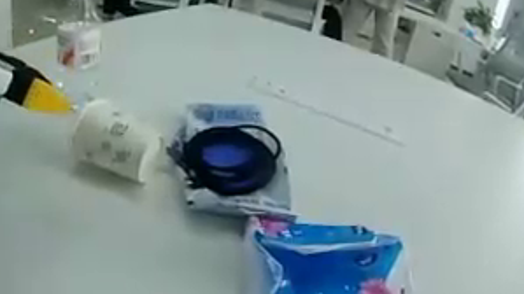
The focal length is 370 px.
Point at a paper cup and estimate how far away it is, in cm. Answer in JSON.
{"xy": [116, 140], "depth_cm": 33.7}
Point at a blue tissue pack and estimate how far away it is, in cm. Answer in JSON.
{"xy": [311, 272], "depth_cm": 27.1}
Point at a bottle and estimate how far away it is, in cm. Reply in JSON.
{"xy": [81, 30], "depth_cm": 40.9}
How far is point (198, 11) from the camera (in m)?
1.111
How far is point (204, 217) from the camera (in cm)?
34.3
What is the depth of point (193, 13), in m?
1.081
